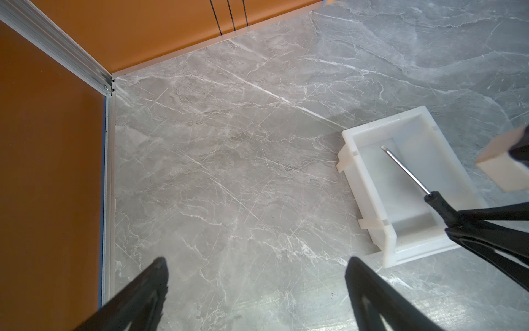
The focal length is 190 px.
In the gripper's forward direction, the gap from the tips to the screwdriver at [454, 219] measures 0.085 metres.
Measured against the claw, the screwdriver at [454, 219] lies right.
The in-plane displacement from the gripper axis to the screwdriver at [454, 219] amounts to 0.204 metres right and 0.050 metres down.
